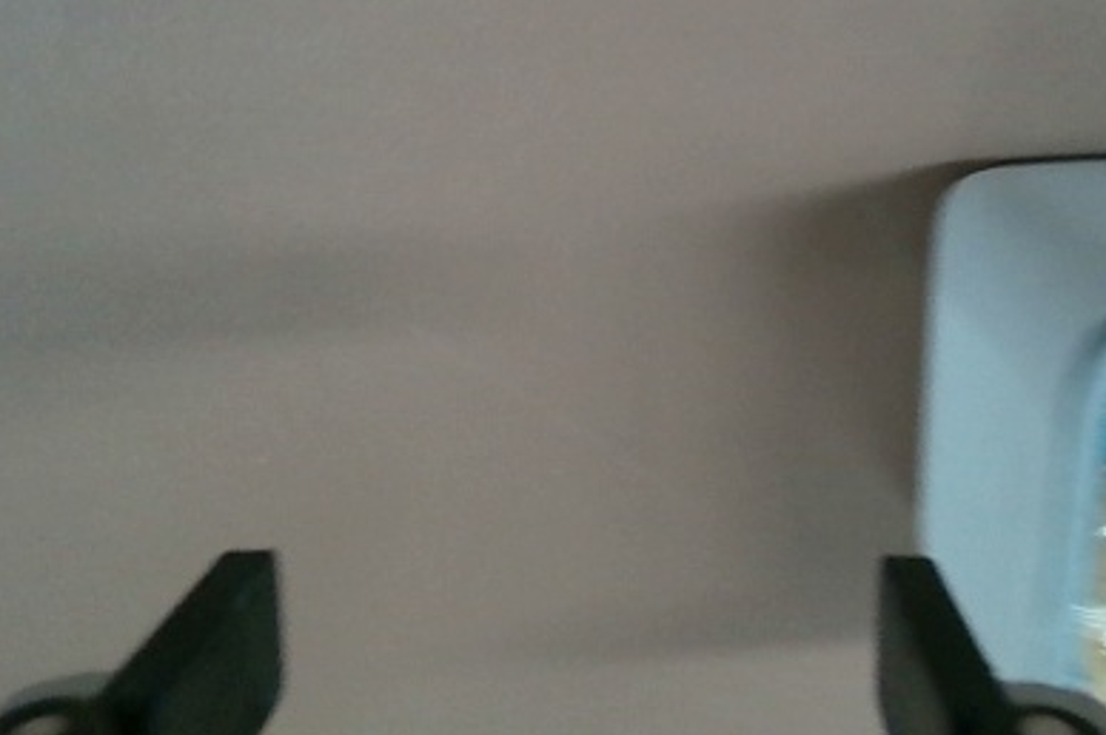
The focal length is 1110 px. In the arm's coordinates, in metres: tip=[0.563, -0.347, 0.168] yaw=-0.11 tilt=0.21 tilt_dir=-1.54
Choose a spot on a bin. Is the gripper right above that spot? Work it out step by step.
Bin: at (1024, 380)
Going straight down, the gripper lands at: (594, 257)
Error right in the picture ≈ 0.099 m
Error up in the picture ≈ -0.004 m
Picture right, in the arm's axes = (cos(yaw), sin(yaw)) = (cos(-0.11), sin(-0.11)) = (0.994, -0.110)
Picture up, in the arm's axes = (-sin(yaw), cos(yaw)) = (0.110, 0.994)
Move = error right × picture right + error up × picture up = 0.099 × (0.994, -0.110) + (-0.004) × (0.110, 0.994) = (0.098, -0.015) m
New position = tip + move = (0.563, -0.347) + (0.098, -0.015) = (0.661, -0.362) m
Length of the move = √(0.098² + (-0.015)²) = 0.099 m
Lined up (within 0.02 m)? 0.099 ≥ 0.02, so no
